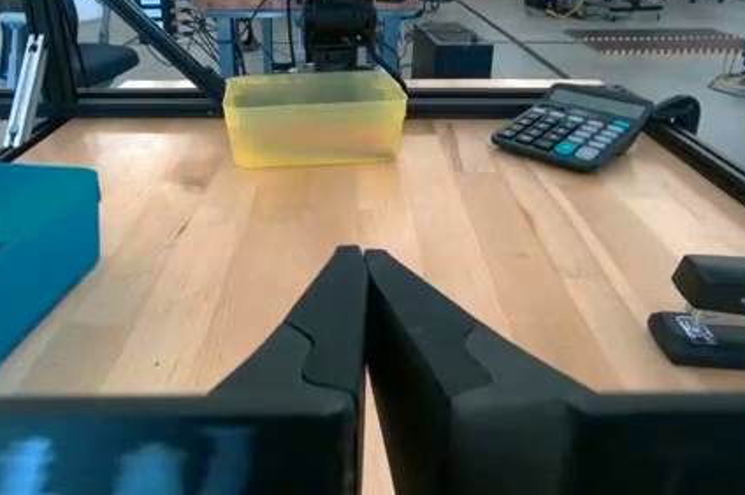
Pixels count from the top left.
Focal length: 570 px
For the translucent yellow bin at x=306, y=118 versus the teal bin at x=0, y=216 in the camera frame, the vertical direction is up.
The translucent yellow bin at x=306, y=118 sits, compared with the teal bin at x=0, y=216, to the right in the photo.
